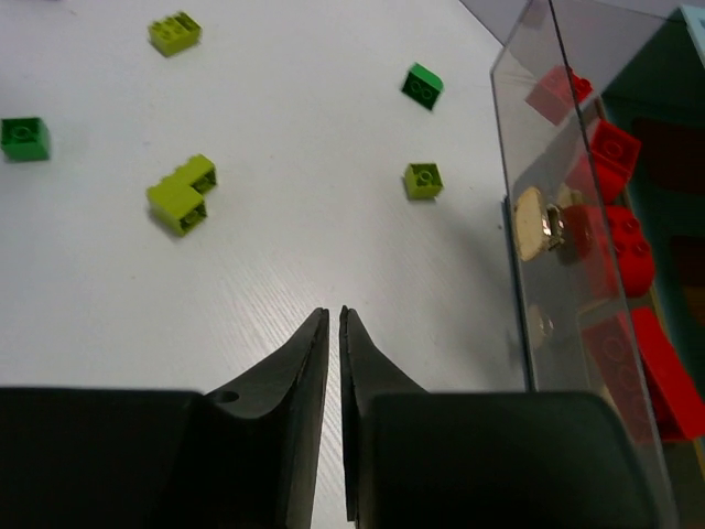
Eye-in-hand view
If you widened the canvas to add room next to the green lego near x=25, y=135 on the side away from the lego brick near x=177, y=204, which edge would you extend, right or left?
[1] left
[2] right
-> 1
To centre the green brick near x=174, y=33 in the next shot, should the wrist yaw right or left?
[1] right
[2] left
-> 2
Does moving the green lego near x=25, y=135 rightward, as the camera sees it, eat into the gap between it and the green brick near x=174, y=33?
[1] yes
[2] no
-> 1
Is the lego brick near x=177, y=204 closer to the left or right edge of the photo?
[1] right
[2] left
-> 2
